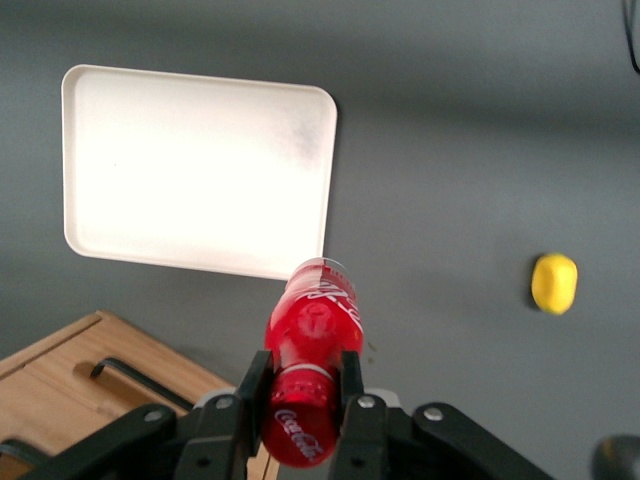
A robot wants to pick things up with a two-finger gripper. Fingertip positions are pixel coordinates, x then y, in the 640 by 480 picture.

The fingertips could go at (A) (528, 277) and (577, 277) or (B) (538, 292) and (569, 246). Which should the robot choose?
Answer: A

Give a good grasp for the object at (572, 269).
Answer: [[524, 297], [579, 269]]

